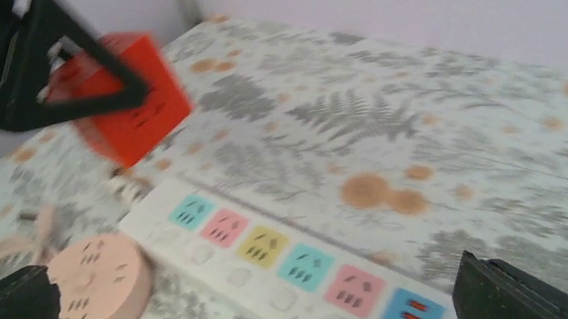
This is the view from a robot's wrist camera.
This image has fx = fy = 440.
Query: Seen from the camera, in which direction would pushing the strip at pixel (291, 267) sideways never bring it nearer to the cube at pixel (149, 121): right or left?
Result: right
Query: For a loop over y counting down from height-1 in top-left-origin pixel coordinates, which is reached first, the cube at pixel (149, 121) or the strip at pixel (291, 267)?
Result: the strip
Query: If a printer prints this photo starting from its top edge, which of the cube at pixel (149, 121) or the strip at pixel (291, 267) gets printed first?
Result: the cube
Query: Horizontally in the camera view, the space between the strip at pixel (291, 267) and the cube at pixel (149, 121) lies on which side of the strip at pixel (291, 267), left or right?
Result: left
